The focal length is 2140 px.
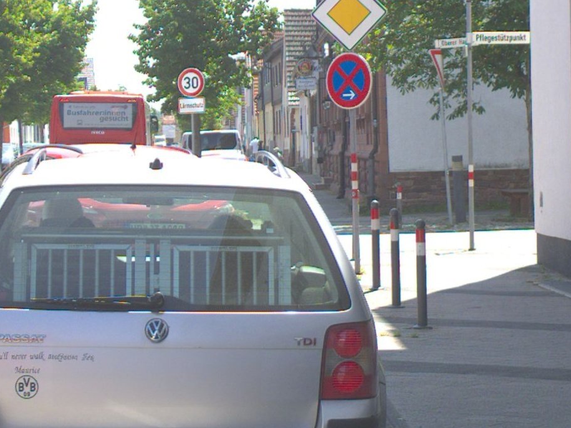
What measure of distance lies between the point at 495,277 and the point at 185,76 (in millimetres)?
24007

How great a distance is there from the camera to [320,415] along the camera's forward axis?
23.7ft

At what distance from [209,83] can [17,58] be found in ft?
80.5

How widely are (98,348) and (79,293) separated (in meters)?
0.32

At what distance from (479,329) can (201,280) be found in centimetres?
927

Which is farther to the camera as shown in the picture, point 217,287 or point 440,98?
point 440,98

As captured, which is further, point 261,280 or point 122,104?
point 122,104

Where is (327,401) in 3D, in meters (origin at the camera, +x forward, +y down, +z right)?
(7.18, 0.62, 0.14)

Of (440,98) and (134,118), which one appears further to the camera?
(134,118)

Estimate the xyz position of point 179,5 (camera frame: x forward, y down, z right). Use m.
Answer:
(45.34, -4.41, -2.26)

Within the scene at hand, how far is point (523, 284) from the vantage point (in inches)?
837

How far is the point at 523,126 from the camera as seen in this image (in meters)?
44.9

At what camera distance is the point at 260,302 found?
7733mm

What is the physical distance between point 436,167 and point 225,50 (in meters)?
5.05

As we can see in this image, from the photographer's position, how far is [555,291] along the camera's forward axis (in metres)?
20.4

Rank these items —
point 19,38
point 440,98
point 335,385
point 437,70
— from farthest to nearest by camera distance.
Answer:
point 19,38, point 440,98, point 437,70, point 335,385

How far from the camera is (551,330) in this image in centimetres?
1634

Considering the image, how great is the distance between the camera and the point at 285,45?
151 feet

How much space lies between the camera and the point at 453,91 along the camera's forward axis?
44.9 meters

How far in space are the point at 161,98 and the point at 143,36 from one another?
29.9 feet

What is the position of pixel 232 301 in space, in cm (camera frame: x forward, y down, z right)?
(748, 31, -19)

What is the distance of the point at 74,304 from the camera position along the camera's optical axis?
722cm

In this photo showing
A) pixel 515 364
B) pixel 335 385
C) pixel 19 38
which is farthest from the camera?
pixel 19 38
